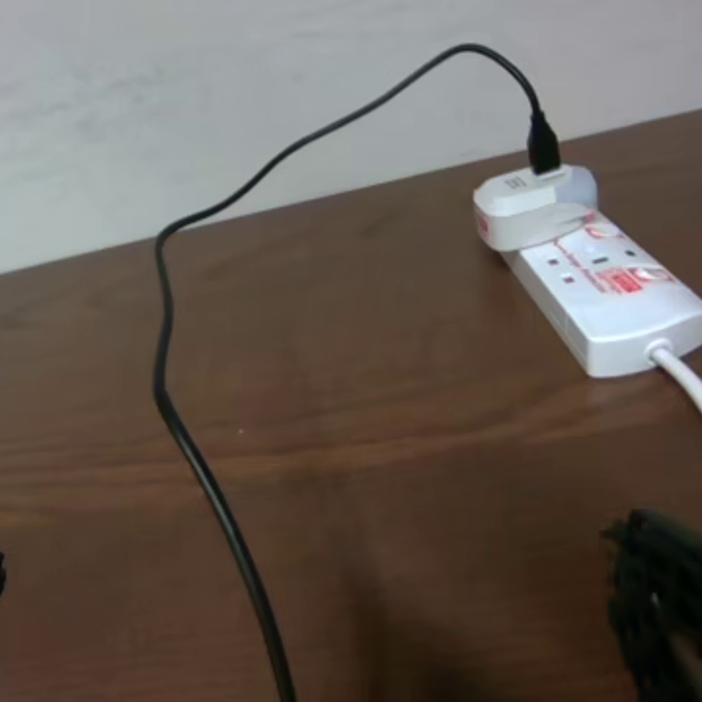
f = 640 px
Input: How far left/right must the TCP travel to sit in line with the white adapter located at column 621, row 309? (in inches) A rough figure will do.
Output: 7 inches right
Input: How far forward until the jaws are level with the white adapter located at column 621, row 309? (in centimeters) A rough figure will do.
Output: ~22 centimeters
